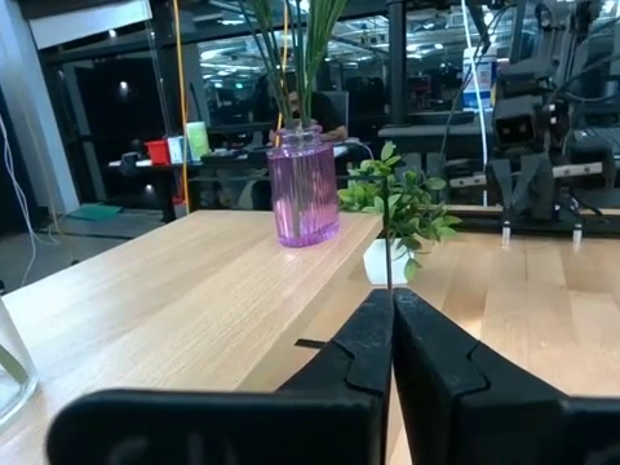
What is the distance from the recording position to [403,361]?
0.278ft

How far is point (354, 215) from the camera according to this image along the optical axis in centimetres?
37.2

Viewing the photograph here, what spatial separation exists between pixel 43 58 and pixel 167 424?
5.138 meters

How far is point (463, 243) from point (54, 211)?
442.2 centimetres

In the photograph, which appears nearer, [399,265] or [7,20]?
[399,265]

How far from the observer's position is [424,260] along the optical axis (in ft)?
2.087

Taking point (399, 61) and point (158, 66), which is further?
point (158, 66)

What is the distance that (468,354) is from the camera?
6.7cm

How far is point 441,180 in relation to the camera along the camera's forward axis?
20.68 inches

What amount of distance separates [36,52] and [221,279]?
4912 mm

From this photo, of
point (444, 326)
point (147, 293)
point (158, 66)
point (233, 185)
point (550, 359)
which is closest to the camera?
point (444, 326)

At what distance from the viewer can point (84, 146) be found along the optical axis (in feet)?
14.053

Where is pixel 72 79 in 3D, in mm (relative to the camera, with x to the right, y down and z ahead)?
(-2256, -1462, 4142)

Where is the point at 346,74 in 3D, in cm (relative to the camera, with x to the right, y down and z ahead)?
(30.1, -127.1, 335.7)

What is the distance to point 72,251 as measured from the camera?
3.496 metres

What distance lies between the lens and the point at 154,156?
2506 millimetres

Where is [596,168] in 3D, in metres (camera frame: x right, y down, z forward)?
(0.326, -0.073, 0.453)

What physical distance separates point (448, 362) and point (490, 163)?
0.487 metres

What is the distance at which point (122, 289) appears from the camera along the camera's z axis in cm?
26.4

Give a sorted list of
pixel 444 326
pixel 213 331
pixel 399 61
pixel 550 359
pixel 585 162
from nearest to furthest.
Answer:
1. pixel 444 326
2. pixel 213 331
3. pixel 550 359
4. pixel 585 162
5. pixel 399 61

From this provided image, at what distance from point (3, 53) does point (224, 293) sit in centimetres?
479.3

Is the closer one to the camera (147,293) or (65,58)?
(147,293)

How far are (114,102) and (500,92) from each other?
4.263 meters
